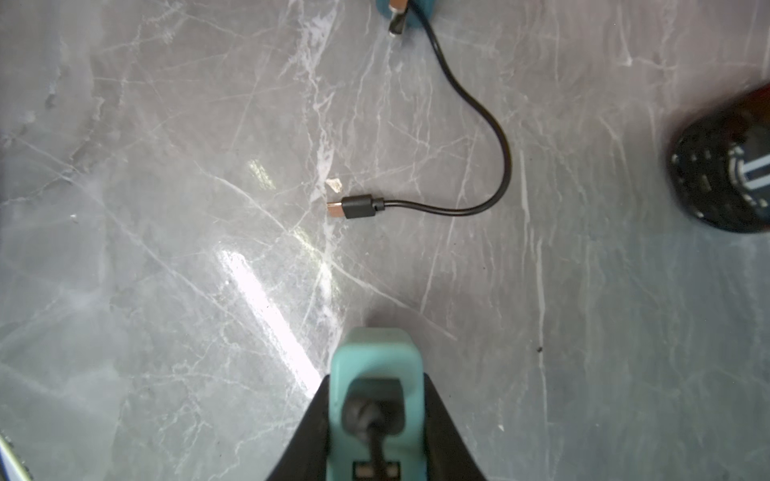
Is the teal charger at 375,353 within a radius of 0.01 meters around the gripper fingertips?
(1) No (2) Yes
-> (1) No
